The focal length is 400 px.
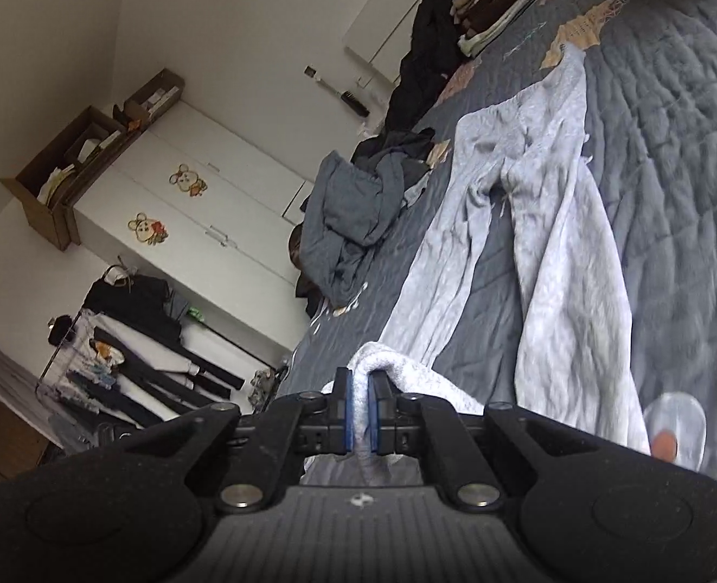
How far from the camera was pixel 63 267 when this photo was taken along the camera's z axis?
227.6 cm

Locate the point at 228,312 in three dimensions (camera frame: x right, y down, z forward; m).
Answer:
(-0.768, 0.125, 2.295)

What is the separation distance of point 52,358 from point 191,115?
6.401 feet

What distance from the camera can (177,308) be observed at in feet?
7.58

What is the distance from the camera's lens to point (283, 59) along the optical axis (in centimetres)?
209.5

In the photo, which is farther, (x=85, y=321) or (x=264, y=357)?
(x=264, y=357)

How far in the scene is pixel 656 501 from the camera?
4.4cm

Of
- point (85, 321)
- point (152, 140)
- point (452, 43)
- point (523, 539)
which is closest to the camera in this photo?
point (523, 539)

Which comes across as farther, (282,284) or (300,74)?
(282,284)

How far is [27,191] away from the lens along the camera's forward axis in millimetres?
1738

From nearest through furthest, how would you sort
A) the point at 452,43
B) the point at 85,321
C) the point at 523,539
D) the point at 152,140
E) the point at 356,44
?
the point at 523,539 → the point at 452,43 → the point at 356,44 → the point at 85,321 → the point at 152,140

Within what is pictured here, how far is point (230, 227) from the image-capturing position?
2471 mm

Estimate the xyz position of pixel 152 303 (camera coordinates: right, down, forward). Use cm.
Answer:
(-121.4, 7.4, 215.9)

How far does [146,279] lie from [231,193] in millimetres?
817

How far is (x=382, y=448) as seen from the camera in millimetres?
94

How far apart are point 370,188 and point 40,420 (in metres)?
2.42

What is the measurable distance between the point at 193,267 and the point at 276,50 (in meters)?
1.40

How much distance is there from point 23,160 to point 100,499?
3.13 m

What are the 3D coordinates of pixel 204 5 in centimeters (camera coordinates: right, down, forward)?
(-94.6, -174.0, 188.1)

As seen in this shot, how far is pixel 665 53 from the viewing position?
32.2 centimetres

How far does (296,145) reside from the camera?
8.686 feet

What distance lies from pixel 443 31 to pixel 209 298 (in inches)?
73.13

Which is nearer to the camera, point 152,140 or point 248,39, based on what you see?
point 248,39
